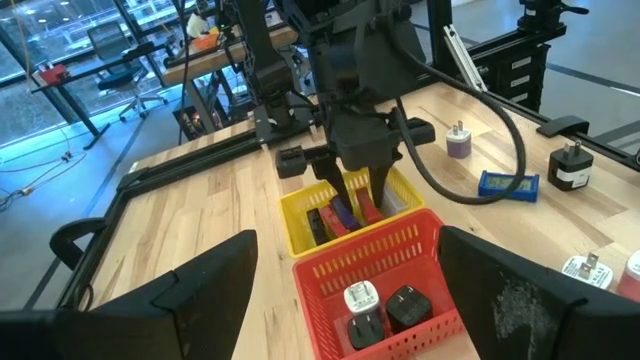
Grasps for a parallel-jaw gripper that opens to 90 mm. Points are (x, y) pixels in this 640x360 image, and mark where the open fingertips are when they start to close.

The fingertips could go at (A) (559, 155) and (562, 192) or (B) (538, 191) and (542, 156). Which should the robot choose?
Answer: A

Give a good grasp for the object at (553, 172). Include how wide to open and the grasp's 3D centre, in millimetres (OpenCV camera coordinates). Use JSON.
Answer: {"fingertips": [[538, 168], [602, 175]], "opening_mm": 60, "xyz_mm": [286, -13, 372]}

